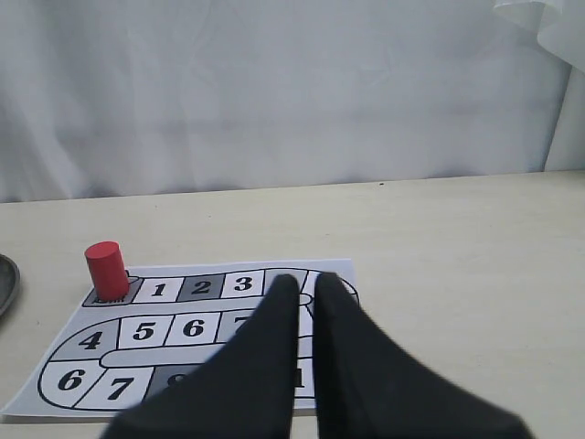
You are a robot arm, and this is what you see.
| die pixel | No die in view. |
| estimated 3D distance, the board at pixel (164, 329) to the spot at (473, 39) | 21.5 inches. |
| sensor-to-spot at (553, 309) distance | 17.3 inches. |
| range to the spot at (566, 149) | 28.3 inches. |
